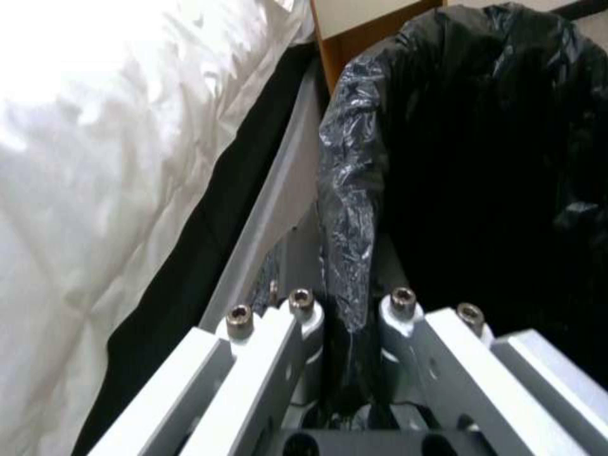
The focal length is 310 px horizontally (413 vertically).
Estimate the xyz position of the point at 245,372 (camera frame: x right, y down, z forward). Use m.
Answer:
(-0.013, 0.025, 0.070)

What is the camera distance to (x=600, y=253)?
0.17m

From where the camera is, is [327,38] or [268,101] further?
[327,38]

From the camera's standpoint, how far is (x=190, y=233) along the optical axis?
1.701 ft

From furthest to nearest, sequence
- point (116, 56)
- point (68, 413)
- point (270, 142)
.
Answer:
point (270, 142)
point (116, 56)
point (68, 413)

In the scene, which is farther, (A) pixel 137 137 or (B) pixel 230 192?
(B) pixel 230 192

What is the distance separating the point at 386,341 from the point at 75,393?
31.9 centimetres

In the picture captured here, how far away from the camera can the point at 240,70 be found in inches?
23.66

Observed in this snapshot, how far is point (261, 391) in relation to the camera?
6.6 centimetres

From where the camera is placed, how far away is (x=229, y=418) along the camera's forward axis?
60mm

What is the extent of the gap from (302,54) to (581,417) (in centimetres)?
116.1

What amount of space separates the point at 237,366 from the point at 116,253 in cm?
32.2

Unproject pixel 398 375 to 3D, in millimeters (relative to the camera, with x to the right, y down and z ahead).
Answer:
(28, 32, 89)

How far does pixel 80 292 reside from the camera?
29.5cm

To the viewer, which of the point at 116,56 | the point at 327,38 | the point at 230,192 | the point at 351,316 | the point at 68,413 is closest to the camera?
the point at 351,316

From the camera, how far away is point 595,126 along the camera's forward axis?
0.509ft

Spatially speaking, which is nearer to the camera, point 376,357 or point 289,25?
point 376,357

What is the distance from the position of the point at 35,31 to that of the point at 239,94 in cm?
33.4

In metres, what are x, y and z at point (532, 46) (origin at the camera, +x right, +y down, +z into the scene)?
(0.113, -0.066, 0.149)

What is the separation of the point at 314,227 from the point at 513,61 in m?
0.12

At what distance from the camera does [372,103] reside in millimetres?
119

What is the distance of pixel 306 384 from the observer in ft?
0.30

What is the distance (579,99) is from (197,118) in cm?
44.1
